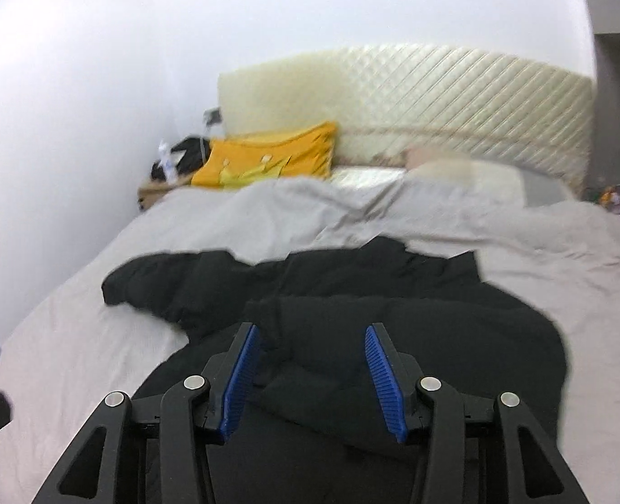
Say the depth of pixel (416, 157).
941 mm
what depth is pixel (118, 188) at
1288 mm
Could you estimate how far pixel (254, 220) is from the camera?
728 mm
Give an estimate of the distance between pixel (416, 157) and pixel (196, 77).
1315 mm
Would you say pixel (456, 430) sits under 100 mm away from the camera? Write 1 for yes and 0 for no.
1
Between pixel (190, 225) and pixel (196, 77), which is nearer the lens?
Pixel (190, 225)
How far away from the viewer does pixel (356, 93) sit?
1019 mm
